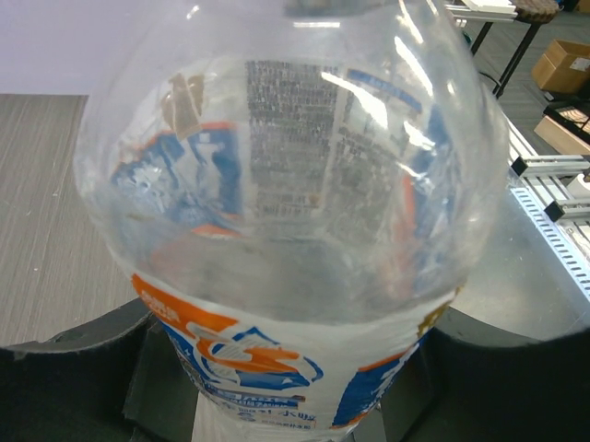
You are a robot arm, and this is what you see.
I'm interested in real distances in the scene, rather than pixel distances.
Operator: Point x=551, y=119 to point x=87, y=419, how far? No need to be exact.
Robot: Approximately 2.87 metres.
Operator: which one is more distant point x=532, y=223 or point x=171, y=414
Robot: Point x=532, y=223.
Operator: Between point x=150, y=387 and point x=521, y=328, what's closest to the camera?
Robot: Point x=150, y=387.
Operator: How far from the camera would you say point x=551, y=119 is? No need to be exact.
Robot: Approximately 2.29 metres.
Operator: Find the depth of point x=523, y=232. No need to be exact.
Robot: Approximately 0.61 metres.
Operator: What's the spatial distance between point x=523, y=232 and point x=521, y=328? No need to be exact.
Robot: Approximately 0.19 metres.
